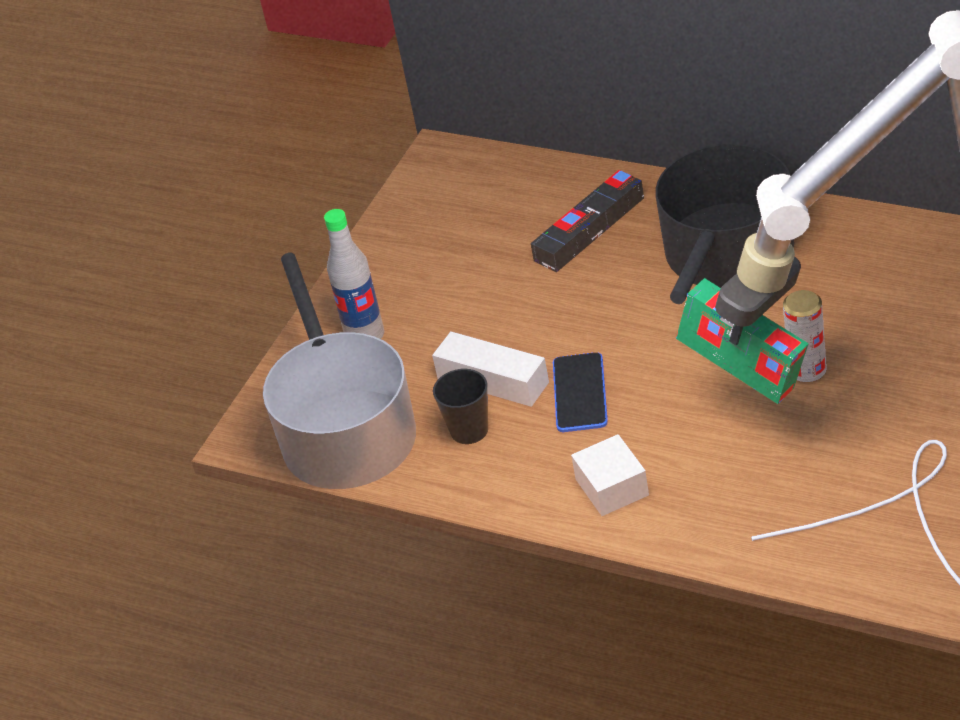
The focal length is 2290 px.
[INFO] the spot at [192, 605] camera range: 424 cm
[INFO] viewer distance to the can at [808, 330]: 314 cm
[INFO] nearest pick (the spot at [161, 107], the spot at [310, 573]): the spot at [310, 573]
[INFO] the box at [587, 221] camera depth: 347 cm
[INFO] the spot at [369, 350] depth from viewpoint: 327 cm
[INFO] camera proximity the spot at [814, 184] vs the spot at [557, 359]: the spot at [814, 184]
